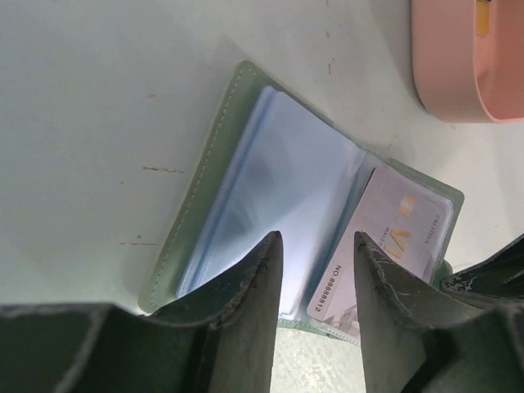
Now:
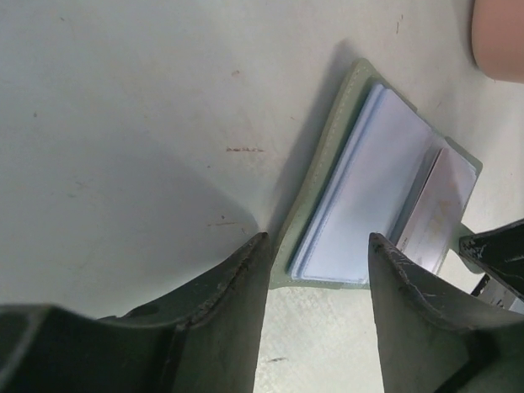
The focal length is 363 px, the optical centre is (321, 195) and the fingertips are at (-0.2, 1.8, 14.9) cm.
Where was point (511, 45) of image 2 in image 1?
[448, 84]
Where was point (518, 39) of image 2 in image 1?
[452, 77]
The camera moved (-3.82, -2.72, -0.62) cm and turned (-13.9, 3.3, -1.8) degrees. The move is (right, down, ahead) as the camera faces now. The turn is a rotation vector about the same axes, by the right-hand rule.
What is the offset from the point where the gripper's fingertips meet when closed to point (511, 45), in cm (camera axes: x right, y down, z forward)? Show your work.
Match in image 1: (448, 84)
Lens distortion: small
With the camera's turn undone = (448, 84) rotated by (13.9, -3.3, 1.8) degrees = (443, -14)
Disparity in x = 443 - 511 = -68 px
Pixels from centre = 443 - 321 = 122 px
Depth = (focal length * move right - pixels from centre * move ahead) / disparity = (363 * (-3.82) - 122 * (-0.62)) / (-68) = (-1386.66 - (-75.64)) / (-68) = -1311.02 / (-68) = 19.3 cm
Right of the camera ≈ 10.2 cm
Down from the camera ≈ -8.1 cm
From the fingertips = (right, down, depth) - fingertips = (10.2, -8.1, 19.3) - (-0.2, 1.8, 14.9) = (10.4, -9.9, 4.4) cm
Between the fingers? no
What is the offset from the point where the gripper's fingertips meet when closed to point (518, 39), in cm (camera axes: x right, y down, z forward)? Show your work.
Match in image 1: (452, 77)
Lens distortion: small
With the camera's turn undone = (452, 77) rotated by (13.9, -3.3, 1.8) degrees = (448, -23)
Disparity in x = 448 - 518 = -70 px
Pixels from centre = 448 - 321 = 127 px
Depth = (focal length * move right - pixels from centre * move ahead) / disparity = (363 * (-3.82) - 127 * (-0.62)) / (-70) = (-1386.66 - (-78.74)) / (-70) = -1307.92 / (-70) = 18.7 cm
Right of the camera ≈ 10.3 cm
Down from the camera ≈ -8.1 cm
From the fingertips = (right, down, depth) - fingertips = (10.3, -8.1, 18.7) - (-0.2, 1.8, 14.9) = (10.5, -9.9, 3.8) cm
Between the fingers? no
